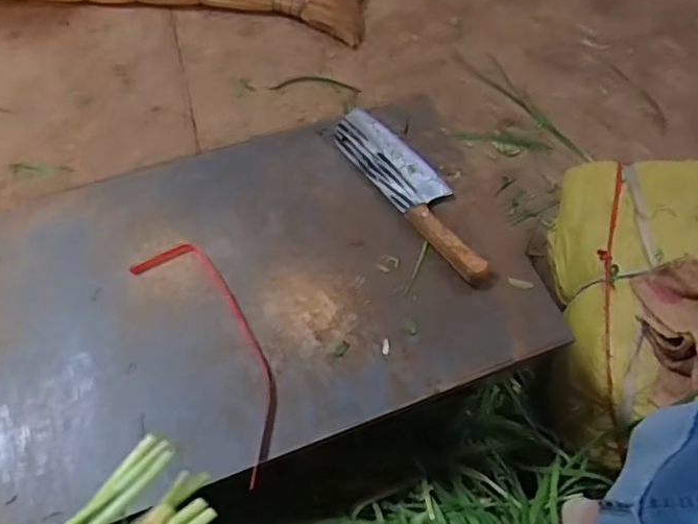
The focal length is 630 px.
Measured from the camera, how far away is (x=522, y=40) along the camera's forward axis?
1.205 metres

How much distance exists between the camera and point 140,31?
45.74 inches

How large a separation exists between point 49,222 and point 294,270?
0.262 m

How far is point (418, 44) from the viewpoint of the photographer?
1.170m

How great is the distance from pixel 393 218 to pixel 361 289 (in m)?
0.089

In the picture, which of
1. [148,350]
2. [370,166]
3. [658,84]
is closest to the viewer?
[148,350]

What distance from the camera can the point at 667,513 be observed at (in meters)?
0.548

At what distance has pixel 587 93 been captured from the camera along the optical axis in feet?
3.860

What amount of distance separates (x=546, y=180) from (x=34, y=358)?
86.7 centimetres

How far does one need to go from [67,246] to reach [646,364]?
0.688 metres

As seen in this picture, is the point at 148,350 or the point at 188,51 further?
the point at 188,51

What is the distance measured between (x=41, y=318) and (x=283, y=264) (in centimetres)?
24.3

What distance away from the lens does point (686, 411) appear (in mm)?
649

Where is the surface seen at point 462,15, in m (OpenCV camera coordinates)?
(0.224, -0.485, 1.213)

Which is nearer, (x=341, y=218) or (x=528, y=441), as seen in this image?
(x=341, y=218)

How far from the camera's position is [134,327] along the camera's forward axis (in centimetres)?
64.8

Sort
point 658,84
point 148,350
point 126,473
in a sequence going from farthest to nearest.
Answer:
point 658,84
point 148,350
point 126,473

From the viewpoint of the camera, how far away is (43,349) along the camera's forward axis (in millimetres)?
621

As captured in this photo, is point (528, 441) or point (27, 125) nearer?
point (528, 441)

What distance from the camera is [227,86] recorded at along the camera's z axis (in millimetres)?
1139

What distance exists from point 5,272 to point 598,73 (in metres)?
1.056

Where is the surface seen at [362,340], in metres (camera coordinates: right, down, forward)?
(0.014, 0.080, 0.635)

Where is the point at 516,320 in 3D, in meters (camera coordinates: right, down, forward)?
(0.177, 0.062, 0.653)
